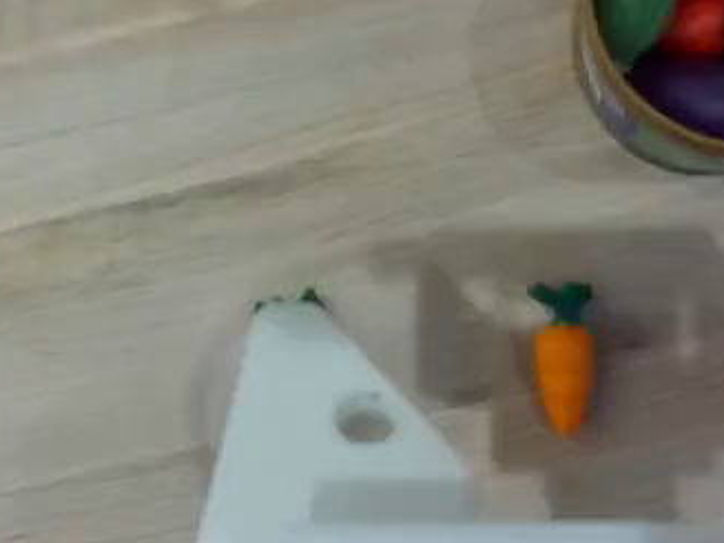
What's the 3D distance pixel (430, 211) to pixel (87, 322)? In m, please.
0.20 m
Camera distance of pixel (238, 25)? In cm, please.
49 cm
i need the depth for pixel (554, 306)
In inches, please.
16 in
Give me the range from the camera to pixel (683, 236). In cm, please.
42 cm
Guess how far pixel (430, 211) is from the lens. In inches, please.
18 in
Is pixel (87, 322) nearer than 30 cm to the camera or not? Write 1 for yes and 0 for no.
0
